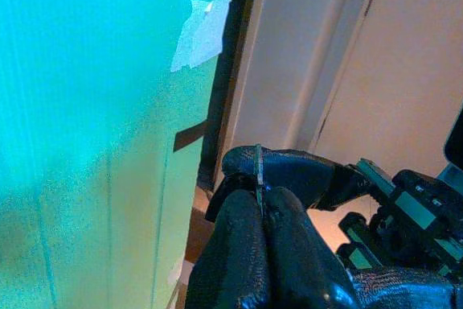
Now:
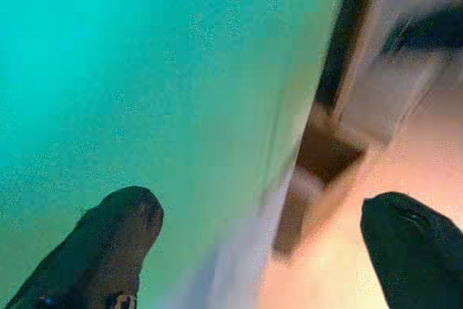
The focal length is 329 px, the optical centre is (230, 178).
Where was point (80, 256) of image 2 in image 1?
on the gripper
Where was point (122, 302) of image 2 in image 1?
on the gripper
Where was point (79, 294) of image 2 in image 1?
on the gripper
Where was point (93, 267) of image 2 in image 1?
on the gripper
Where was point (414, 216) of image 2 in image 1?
on the gripper
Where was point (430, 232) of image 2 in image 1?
on the gripper
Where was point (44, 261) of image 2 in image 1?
on the gripper
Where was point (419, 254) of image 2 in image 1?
on the gripper
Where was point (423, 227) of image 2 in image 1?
on the gripper
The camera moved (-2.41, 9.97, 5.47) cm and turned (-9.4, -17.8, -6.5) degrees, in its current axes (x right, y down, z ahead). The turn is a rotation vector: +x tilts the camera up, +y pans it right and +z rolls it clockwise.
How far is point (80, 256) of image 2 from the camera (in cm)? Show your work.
Same point in image 1: it moves with the camera, so can't triangulate
Depth by eye ≈ 6.4 cm
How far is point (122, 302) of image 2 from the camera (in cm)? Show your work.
Same point in image 1: it moves with the camera, so can't triangulate
Depth by eye ≈ 7.5 cm
